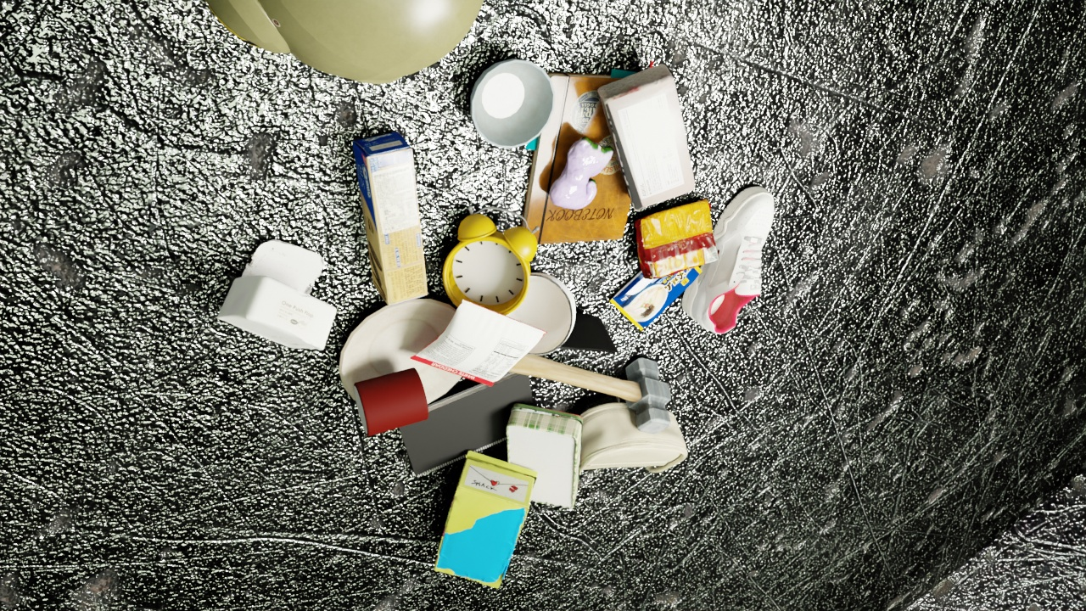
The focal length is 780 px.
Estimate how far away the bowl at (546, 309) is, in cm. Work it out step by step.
Endpoints: (566, 287), (530, 352)
Physical span ≈ 10.4 cm
Apparent span = √((566 - 530)² + (352 - 287)²) = 74 px
Distance from the camera = focal length × physical span / apparent span = 780 × 10.4 / 74 = 109.6 cm
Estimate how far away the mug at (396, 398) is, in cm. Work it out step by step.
Endpoints: (358, 409), (424, 390)
Physical span ≈ 9.3 cm
Apparent span = √((424 - 358)² + (409 - 390)²) = 69 px
Distance from the camera = focal length × physical span / apparent span = 780 × 9.3 / 69 = 105.1 cm
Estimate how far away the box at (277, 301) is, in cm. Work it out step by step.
Endpoints: (232, 281), (334, 321)
Physical span ≈ 13.0 cm
Apparent span = √((334 - 232)² + (321 - 281)²) = 110 px
Distance from the camera = focal length × physical span / apparent span = 780 × 13.0 / 110 = 92.2 cm
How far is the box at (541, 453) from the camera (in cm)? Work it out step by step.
Endpoints: (544, 408), (544, 503)
Physical span ≈ 15.2 cm
Apparent span = 503 - 408 = 95 px
Distance from the camera = focal length × physical span / apparent span = 780 × 15.2 / 95 = 124.8 cm
